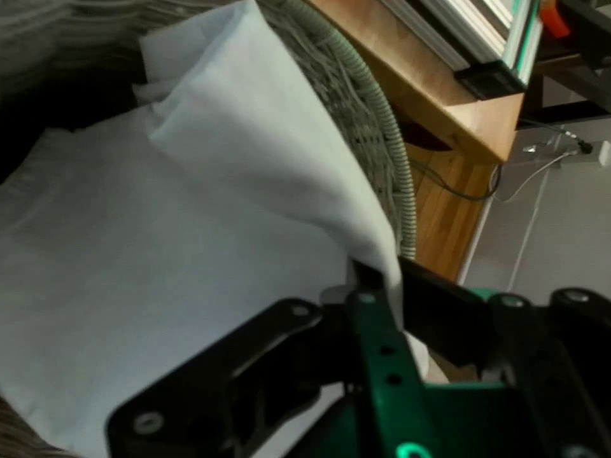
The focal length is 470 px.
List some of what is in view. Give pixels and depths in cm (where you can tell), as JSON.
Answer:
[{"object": "cloth", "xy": [136, 242]}, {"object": "basket", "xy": [394, 165], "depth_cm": 27.8}]

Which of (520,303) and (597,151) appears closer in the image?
(520,303)

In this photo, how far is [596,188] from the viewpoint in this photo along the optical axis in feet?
4.293

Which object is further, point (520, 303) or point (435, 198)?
point (435, 198)

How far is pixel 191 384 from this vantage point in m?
0.092

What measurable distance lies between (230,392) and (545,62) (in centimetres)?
41.7

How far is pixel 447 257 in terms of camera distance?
1.495m

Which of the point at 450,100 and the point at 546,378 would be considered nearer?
the point at 546,378

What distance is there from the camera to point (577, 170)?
1369 mm

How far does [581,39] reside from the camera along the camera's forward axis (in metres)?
0.362

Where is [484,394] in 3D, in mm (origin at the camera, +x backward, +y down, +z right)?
(-92, 32, 35)

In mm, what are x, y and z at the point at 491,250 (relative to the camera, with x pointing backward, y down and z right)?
(-1455, 68, 572)

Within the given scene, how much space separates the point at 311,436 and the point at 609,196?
144.2 centimetres

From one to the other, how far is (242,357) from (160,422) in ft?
0.074

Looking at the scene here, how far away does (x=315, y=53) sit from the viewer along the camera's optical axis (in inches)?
9.85

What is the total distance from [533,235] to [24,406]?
1429 millimetres

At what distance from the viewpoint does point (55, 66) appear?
0.889 ft

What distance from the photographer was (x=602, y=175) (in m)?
1.311
